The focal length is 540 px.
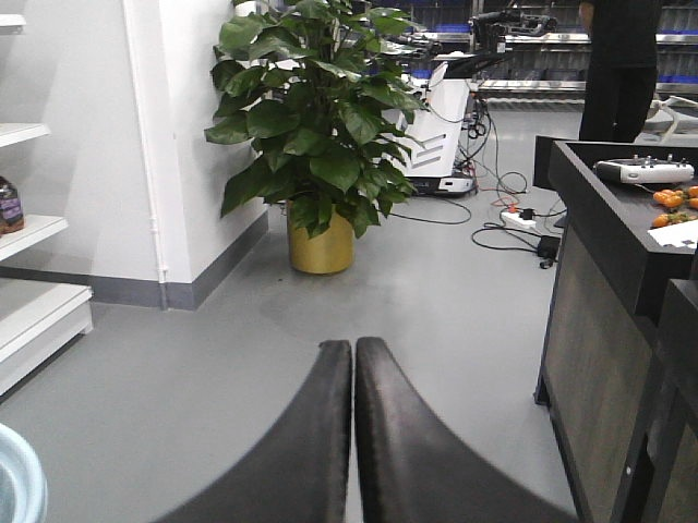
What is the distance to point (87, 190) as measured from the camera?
2042mm

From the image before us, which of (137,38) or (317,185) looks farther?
(317,185)

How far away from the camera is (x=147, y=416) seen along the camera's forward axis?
1.552 metres

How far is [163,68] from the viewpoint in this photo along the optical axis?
1806 millimetres

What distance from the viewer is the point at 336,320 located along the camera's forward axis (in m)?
2.058

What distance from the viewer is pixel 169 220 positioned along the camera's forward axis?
202.0cm

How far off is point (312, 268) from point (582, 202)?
1447 millimetres

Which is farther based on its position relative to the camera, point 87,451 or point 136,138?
point 136,138

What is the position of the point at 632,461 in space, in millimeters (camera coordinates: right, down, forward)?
(468, 355, 887)

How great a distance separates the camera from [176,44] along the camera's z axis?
1.863m

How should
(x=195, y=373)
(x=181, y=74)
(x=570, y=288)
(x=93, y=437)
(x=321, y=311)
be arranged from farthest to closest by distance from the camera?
(x=321, y=311), (x=181, y=74), (x=195, y=373), (x=93, y=437), (x=570, y=288)

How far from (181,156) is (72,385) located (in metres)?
0.835

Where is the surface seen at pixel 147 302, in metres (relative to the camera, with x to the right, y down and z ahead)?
(-0.789, 0.234, 2.179)

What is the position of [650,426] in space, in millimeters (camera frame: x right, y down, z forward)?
(458, 274, 815)

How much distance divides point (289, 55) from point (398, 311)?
1.038m

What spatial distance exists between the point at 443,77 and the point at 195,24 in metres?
1.770

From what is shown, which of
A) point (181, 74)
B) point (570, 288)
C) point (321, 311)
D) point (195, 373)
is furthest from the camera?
point (321, 311)

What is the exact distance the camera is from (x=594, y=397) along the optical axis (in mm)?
1118

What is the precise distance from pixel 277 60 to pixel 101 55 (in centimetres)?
62.4

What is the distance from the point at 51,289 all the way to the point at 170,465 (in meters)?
0.881

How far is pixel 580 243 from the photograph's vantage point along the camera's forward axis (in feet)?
4.183

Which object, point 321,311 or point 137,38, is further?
point 321,311

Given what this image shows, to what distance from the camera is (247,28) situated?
6.418 ft
